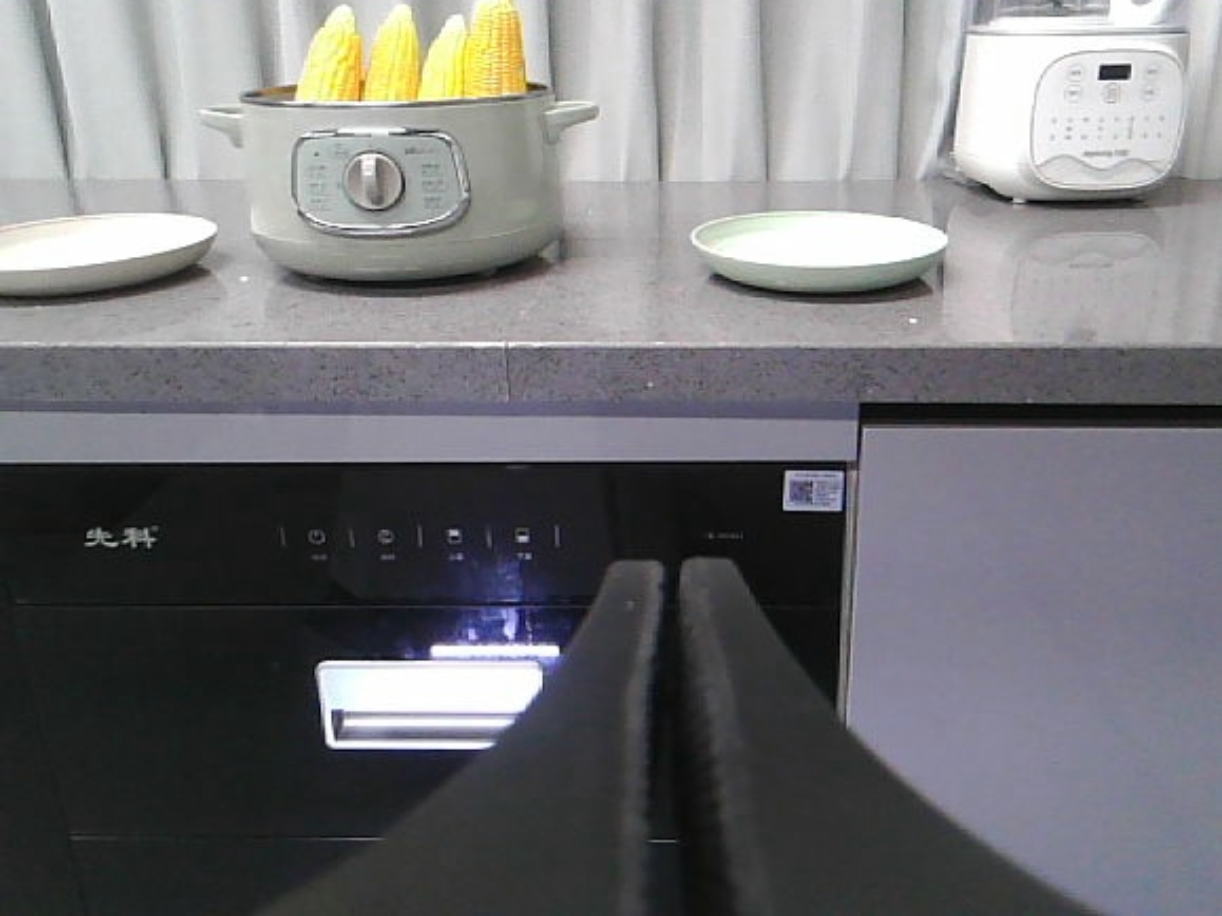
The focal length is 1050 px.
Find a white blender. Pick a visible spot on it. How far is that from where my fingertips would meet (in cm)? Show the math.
Where the fingertips would meet: pixel (677, 640), depth ≈ 12.0 cm
White blender: pixel (1071, 91), depth ≈ 101.1 cm
Forward = object depth - fingertip depth = 101.1 - 12.0 = 89.1 cm
Right of the fingertips ≈ 37.8 cm
Down from the fingertips ≈ -30.6 cm
Total distance = √(forward² + right² + down²) = √(89.1² + 37.8² + (-30.6)²) = 101.5 cm
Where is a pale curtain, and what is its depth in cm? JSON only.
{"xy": [737, 30], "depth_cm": 120.2}
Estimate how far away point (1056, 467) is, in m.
0.691
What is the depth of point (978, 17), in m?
1.195
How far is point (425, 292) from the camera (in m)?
0.777
